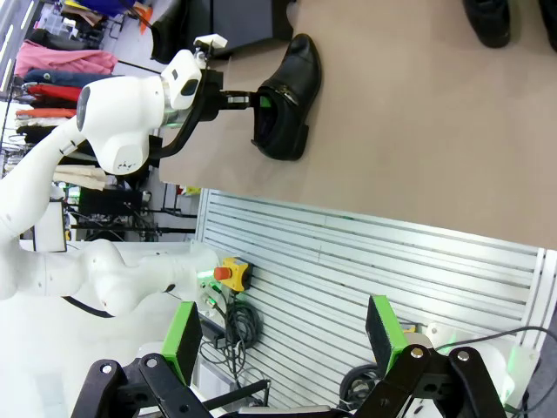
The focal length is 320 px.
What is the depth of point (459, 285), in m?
0.524
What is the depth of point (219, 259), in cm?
98.8
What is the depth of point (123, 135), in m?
0.422
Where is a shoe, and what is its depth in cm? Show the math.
Position in the image: (287, 95)
Edges: (259, 88), (312, 102)
Apparent size = sqrt((312 - 259)^2 + (102 - 88)^2) = 55 px
Actual size ≈ 10.4 cm
Distance from the camera = focal length * actual size / apparent size = 320 * 10.4 / 55 = 60.5 cm
